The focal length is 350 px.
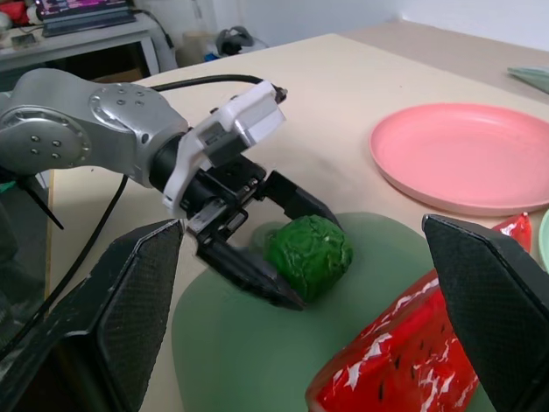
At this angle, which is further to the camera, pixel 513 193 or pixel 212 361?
pixel 513 193

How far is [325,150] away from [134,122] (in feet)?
0.749

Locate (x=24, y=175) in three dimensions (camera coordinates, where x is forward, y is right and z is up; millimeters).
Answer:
(249, -183, 22)

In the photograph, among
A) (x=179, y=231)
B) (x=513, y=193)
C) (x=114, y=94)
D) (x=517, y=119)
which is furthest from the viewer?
(x=517, y=119)

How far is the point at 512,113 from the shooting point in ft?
1.234

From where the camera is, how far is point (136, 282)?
0.068 m

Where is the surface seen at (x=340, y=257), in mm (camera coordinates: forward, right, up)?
(224, 42, -33)

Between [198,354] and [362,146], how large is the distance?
283mm

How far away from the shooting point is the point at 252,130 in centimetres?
19.1

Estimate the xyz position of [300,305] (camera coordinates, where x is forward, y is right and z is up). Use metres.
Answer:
(0.219, 0.017, -0.063)

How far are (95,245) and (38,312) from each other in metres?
0.077

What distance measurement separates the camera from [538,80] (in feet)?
1.519

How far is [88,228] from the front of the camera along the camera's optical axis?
334 mm

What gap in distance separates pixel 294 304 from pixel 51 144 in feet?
0.622

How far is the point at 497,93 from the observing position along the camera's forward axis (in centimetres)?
46.2

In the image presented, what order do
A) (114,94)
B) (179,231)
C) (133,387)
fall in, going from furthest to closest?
(114,94) > (179,231) > (133,387)

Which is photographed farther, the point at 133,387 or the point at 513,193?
the point at 513,193

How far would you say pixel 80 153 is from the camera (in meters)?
0.233

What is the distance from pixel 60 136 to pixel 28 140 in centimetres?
2.1

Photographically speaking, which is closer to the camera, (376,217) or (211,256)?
(211,256)

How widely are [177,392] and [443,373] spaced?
15.0 cm

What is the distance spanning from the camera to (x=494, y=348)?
70 millimetres

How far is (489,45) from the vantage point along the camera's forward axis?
0.608m
